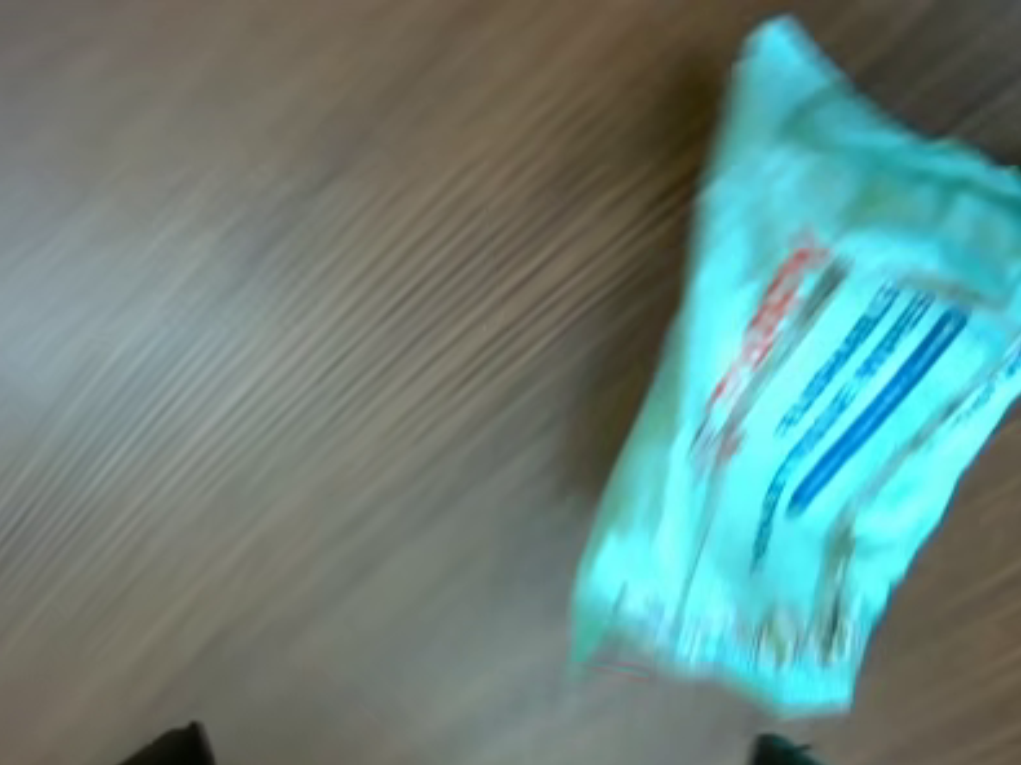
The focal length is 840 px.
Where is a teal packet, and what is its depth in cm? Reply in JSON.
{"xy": [900, 285], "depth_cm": 13.5}
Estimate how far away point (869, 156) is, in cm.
13.4
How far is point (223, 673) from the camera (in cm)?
23.8
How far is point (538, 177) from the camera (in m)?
0.163
